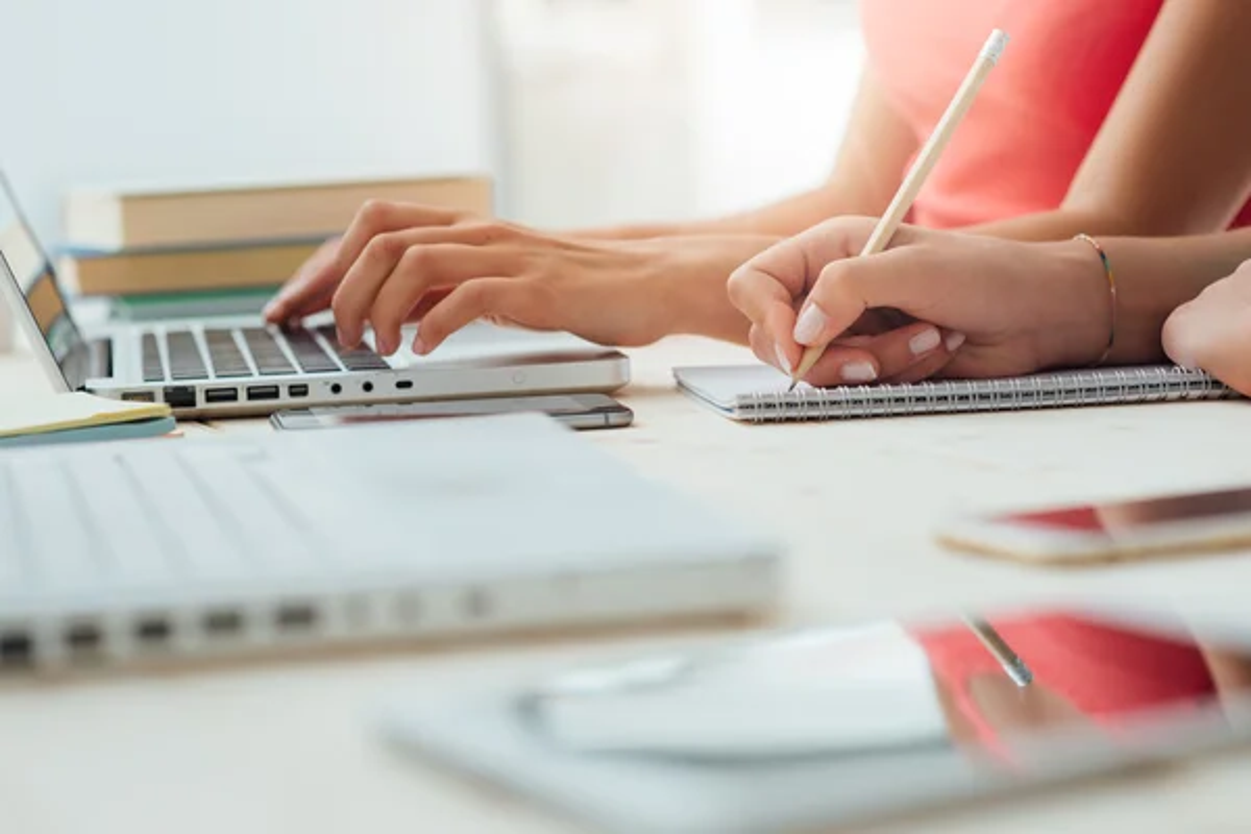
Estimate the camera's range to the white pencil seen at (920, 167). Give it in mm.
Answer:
The range from the camera to the white pencil seen at (920, 167) is 1054 millimeters.
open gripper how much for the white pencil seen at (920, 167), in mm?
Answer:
Measured across, the white pencil seen at (920, 167) comes to 7 millimeters.
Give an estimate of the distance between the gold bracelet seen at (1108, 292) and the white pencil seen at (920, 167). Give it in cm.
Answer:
As the crow flies, the gold bracelet seen at (1108, 292) to the white pencil seen at (920, 167) is 10 centimeters.
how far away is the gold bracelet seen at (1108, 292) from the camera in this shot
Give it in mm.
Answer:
The gold bracelet seen at (1108, 292) is at a depth of 1099 millimeters.
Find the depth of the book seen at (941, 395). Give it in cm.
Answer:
Seen from the camera, the book seen at (941, 395) lies at a depth of 104 centimeters.
